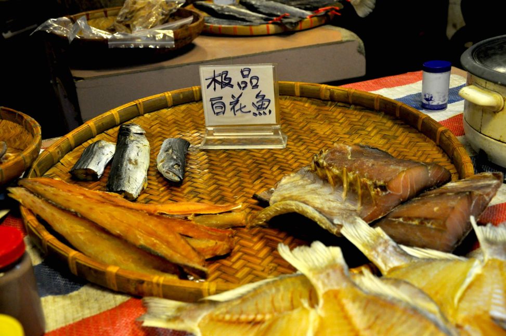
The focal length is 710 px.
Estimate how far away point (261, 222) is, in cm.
106.7
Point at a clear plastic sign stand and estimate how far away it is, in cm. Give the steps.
Location: (241, 106)
Edge pixels: (225, 66), (256, 147)
Apparent span = sqrt((256 - 225)^2 + (147 - 66)^2) = 87 px
True span: about 16.0 cm
Depth = focal length * true span / apparent span = 710 * 16.0 / 87 = 130.6 cm
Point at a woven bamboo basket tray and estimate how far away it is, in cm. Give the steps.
Location: (242, 175)
Edge pixels: (27, 228), (445, 128)
Apparent span = sqrt((445 - 27)^2 + (228 - 128)^2) = 430 px
True span: about 74.9 cm
Depth = focal length * true span / apparent span = 710 * 74.9 / 430 = 123.7 cm
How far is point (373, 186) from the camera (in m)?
0.994
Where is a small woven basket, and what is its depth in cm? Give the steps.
Location: (124, 55)
Edge pixels: (55, 49), (202, 30)
Apparent span = sqrt((202 - 55)^2 + (49 - 30)^2) = 148 px
True span: about 37.9 cm
Depth = focal length * true span / apparent span = 710 * 37.9 / 148 = 181.8 cm
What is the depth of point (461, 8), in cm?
240.3
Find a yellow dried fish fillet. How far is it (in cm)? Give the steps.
Location: (121, 222)
Edge pixels: (23, 179), (206, 269)
Apparent span = sqrt((206 - 23)^2 + (269 - 179)^2) = 204 px
True span: about 28.4 cm
Depth = focal length * true span / apparent span = 710 * 28.4 / 204 = 98.8 cm
